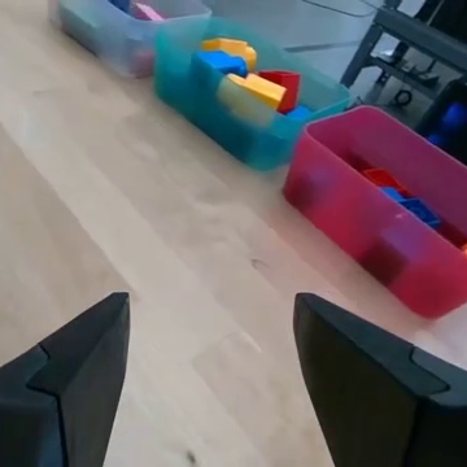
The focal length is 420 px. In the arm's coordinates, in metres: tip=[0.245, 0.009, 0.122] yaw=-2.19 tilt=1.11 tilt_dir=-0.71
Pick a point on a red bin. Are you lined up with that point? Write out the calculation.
Red bin: at (365, 213)
Spot straight below the gripper: (144, 457)
Error right in the image ≈ 0.159 m
Error up in the image ≈ 0.173 m
Image right, in the arm's axes = (cos(yaw), sin(yaw)) = (cos(-2.19), sin(-2.19)) = (-0.580, -0.814)
Image up, in the arm's axes = (-sin(yaw), cos(yaw)) = (0.814, -0.580)
Move = error right × image right + error up × image up = 0.159 × (-0.580, -0.814) + 0.173 × (0.814, -0.580) = (0.049, -0.230) m
Target = tip + move = (0.245, 0.009) + (0.049, -0.230) = (0.294, -0.221) m
Length of the move = √(0.049² + (-0.230)²) = 0.235 m
Lined up (within 0.02 m)? 0.235 ≥ 0.02, so no
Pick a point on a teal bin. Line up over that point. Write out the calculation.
Teal bin: at (201, 96)
Spot straight below the gripper: (144, 457)
Error right in the image ≈ 0.038 m
Error up in the image ≈ 0.319 m
Image right, in the arm's axes = (cos(yaw), sin(yaw)) = (cos(-2.19), sin(-2.19)) = (-0.580, -0.814)
Image up, in the arm's axes = (-sin(yaw), cos(yaw)) = (0.814, -0.580)
Move = error right × image right + error up × image up = 0.038 × (-0.580, -0.814) + 0.319 × (0.814, -0.580) = (0.238, -0.216) m
Target = tip + move = (0.245, 0.009) + (0.238, -0.216) = (0.483, -0.207) m
Length of the move = √(0.238² + (-0.216)²) = 0.321 m
Already lined up (within 0.02 m)? 0.321 ≥ 0.02, so no
